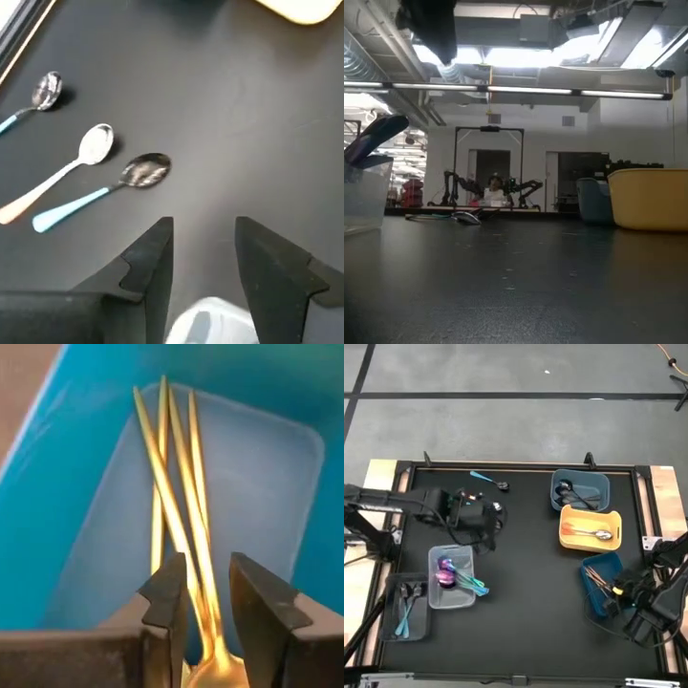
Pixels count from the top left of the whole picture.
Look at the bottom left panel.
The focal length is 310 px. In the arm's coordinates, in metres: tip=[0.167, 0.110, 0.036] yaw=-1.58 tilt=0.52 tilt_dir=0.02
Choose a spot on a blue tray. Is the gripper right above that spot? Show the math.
Blue tray: at (21, 535)
Going straight down, the gripper lands at: (205, 568)
Offset right in the image ≈ -0.073 m
Offset up in the image ≈ 0.012 m
Image right, in the arm's axes = (cos(yaw), sin(yaw)) = (cos(-1.58), sin(-1.58)) = (-0.009, -1.000)
Image up, in the arm's axes = (-sin(yaw), cos(yaw)) = (1.000, -0.009)
Move = offset right · image right + offset up · image up = -0.073 · (-0.009, -1.000) + 0.012 · (1.000, -0.009) = (0.013, 0.073) m
Goal = tip + move = (0.167, 0.110) + (0.013, 0.073) = (0.180, 0.183) m
Length of the move = √(0.013² + 0.073²) = 0.074 m
Lined up (within 0.02 m)? 0.074 ≥ 0.02, so no
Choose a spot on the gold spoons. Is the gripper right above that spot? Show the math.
Gold spoons: at (187, 487)
Going straight down, the gripper lands at: (205, 568)
Offset right in the image ≈ -0.008 m
Offset up in the image ≈ 0.040 m
Image right, in the arm's axes = (cos(yaw), sin(yaw)) = (cos(-1.58), sin(-1.58)) = (-0.009, -1.000)
Image up, in the arm's axes = (-sin(yaw), cos(yaw)) = (1.000, -0.009)
Move = offset right · image right + offset up · image up = -0.008 · (-0.009, -1.000) + 0.040 · (1.000, -0.009) = (0.040, 0.008) m
Goal = tip + move = (0.167, 0.110) + (0.040, 0.008) = (0.207, 0.118) m
Length of the move = √(0.040² + 0.008²) = 0.041 m
Lined up (within 0.02 m)? 0.041 ≥ 0.02, so no
